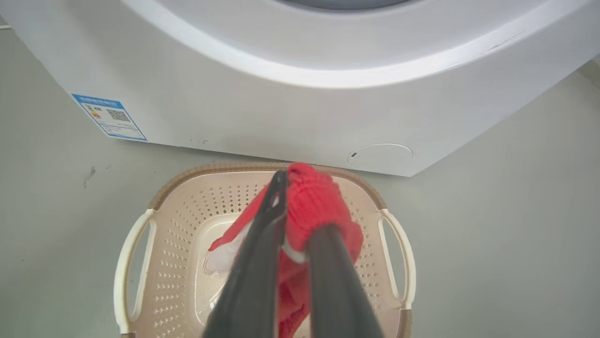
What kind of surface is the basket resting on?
A plain grey floor.
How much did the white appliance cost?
The photo doesn't show a readable price, so I can't tell.
Estimate, in the real 3D scene, the distance from pixel [551, 167] to pixel [113, 147].
approx. 43.3 inches
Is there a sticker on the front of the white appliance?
Yes, a blue and white one.
